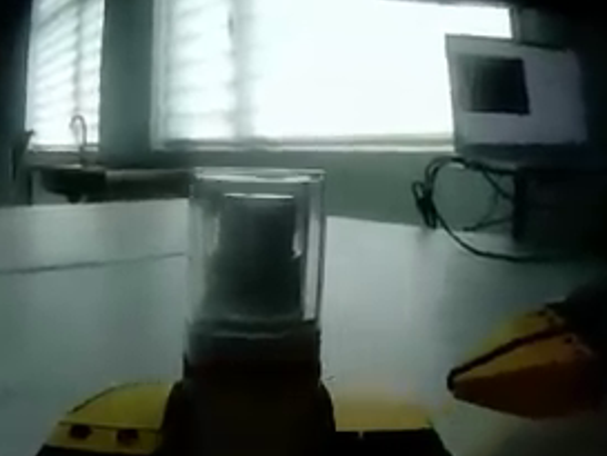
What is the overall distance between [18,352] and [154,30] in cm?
231.1

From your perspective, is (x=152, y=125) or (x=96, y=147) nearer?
(x=152, y=125)

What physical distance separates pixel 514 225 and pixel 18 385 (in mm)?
978

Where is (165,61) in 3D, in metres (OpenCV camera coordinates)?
(-0.681, -0.841, 2.210)

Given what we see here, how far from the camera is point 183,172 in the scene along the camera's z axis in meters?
1.958

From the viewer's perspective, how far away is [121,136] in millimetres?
2472

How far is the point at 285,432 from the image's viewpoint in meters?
0.097

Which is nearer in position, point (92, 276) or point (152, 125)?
point (92, 276)

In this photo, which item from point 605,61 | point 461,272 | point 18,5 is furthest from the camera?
point 18,5

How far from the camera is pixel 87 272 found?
473mm

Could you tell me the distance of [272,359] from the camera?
96mm

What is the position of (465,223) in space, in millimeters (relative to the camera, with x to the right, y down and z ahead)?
(441, -5, 1232)

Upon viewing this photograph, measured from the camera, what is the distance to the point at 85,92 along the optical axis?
288.0 cm

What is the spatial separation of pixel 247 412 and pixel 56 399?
168mm

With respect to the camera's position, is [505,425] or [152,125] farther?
[152,125]

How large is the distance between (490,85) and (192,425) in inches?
36.65

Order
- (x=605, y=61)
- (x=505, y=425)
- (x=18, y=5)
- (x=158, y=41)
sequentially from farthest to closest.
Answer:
1. (x=18, y=5)
2. (x=158, y=41)
3. (x=605, y=61)
4. (x=505, y=425)

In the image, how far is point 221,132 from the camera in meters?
1.964

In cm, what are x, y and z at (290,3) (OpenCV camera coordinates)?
(-2.9, -83.7, 163.9)

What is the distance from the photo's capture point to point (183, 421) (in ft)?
0.321

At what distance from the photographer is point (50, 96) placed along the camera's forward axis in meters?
3.347

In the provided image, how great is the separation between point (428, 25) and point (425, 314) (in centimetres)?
115.2

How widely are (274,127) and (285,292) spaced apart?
170.4 centimetres
